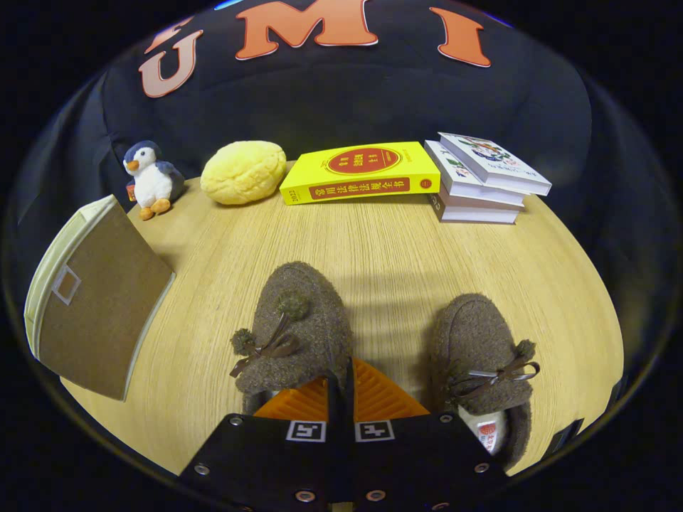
Do you think the yellow book located at (361, 172) or the spot at (376, 265) is closer to the camera?
spot at (376, 265)
Can you tell how far the spot at (504, 200) is from the camera, in centimetres? Number only.
33.0
What distance is the spot at (360, 371) from the camera at, in centimetres? Number only.
12.0
The yellow bun-shaped cushion located at (243, 172) or the spot at (447, 395), which one's closer?
spot at (447, 395)
Which would the camera see as farther away: the wooden table located at (379, 249) or the spot at (227, 211)?
spot at (227, 211)
Work out how far the spot at (268, 183) is from the camera's viewpoint. In centimetres, please. Number only.
39.4
What's the camera's distance to the spot at (346, 232), in centimetres? Number only.
34.7
